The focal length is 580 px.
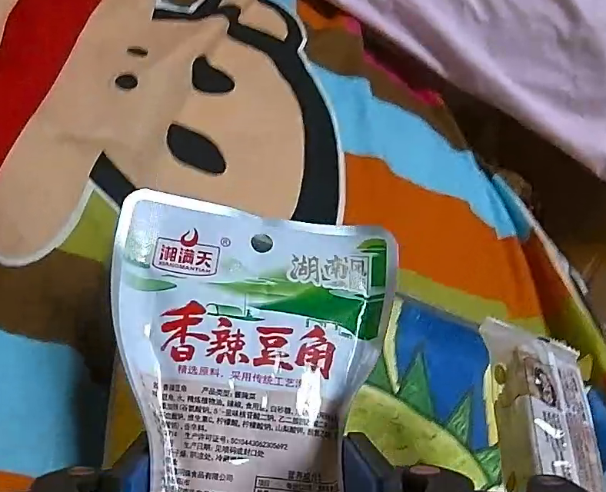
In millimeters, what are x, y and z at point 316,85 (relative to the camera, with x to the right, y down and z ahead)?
(12, -133, 459)

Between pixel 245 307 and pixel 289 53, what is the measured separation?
344 mm

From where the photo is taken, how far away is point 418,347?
36.6cm

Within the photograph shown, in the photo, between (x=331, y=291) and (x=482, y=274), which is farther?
(x=482, y=274)

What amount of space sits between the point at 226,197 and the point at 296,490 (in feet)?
0.82

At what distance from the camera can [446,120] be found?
22.66 inches

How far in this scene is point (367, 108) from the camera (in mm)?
480

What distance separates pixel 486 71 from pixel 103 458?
1.800 ft

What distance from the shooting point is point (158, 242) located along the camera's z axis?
0.18 m

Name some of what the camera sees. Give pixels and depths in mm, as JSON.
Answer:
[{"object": "bar", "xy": [548, 407], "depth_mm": 211}, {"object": "silver snack pouch", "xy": [248, 391], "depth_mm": 148}]

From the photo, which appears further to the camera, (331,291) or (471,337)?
(471,337)

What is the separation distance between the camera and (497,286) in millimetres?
471

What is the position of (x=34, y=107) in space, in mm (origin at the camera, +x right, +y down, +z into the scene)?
(-143, -78, 278)

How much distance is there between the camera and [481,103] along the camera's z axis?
0.61m

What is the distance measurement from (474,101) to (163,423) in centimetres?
57.5

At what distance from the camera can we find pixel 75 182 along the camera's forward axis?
0.922 ft

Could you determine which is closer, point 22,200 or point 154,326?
point 154,326

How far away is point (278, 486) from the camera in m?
0.13
